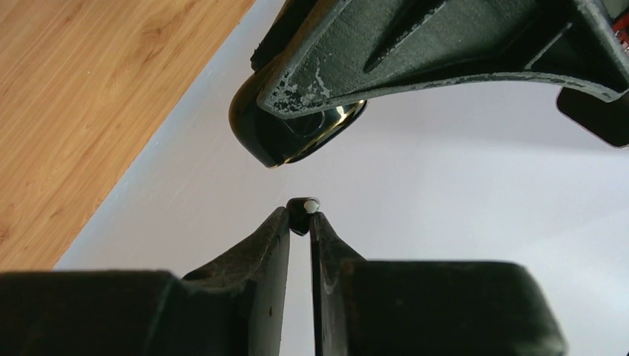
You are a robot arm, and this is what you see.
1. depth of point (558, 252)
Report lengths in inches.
23 inches
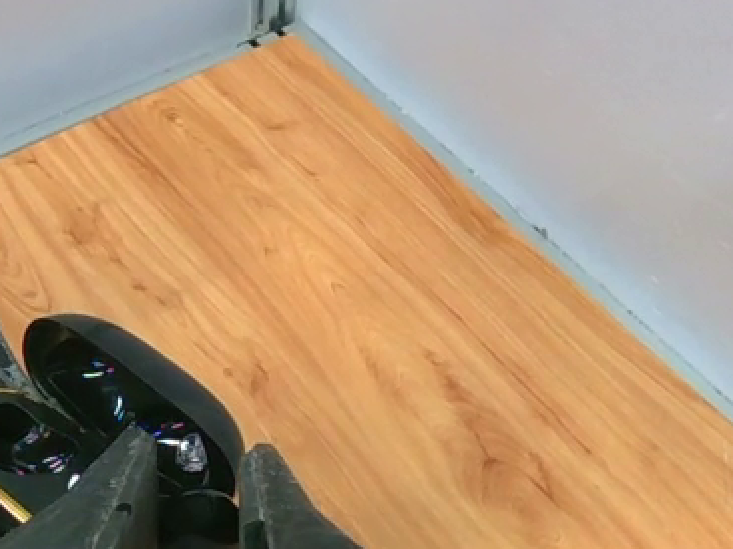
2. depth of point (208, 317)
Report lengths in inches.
23 inches
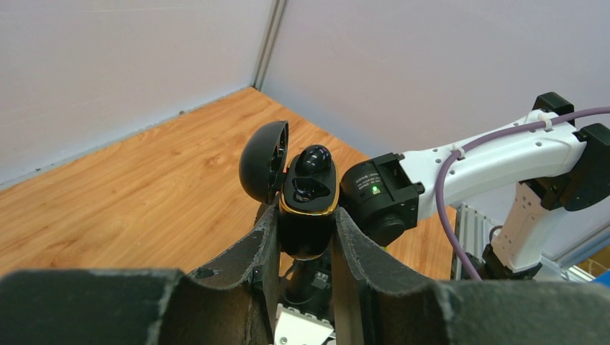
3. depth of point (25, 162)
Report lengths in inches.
19 inches
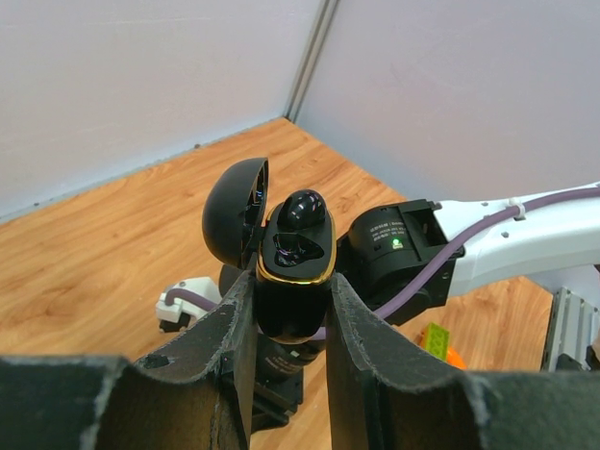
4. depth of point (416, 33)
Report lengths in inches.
33 inches
